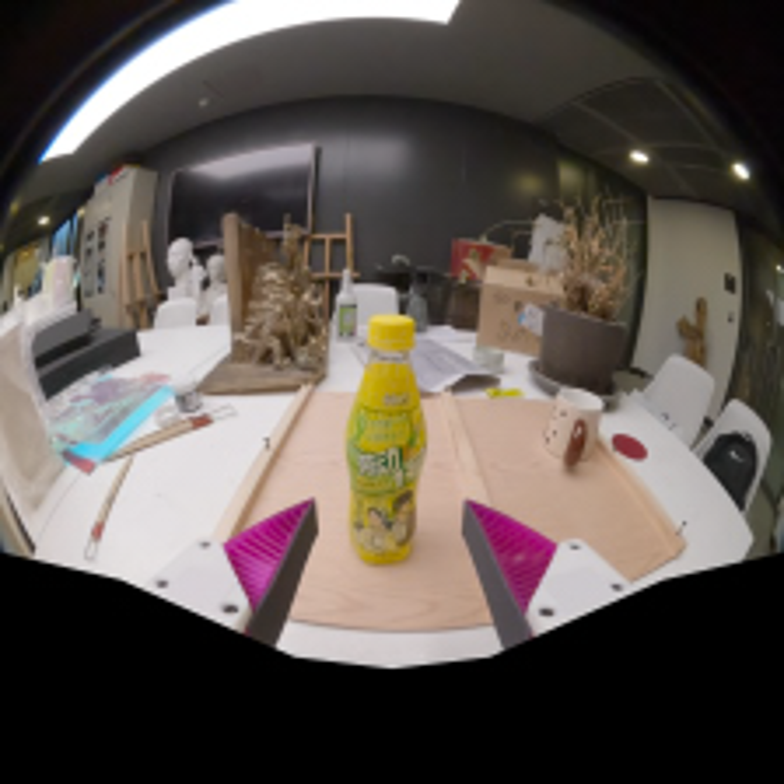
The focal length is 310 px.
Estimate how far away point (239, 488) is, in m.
0.318
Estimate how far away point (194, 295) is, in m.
2.066
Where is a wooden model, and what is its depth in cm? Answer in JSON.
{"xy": [278, 323], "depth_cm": 61.3}
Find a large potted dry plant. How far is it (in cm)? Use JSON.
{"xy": [582, 341], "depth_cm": 57.3}
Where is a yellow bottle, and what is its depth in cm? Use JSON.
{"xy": [386, 435], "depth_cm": 20.4}
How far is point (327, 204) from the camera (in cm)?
219.6
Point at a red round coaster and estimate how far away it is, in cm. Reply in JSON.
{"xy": [631, 446], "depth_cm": 45.6}
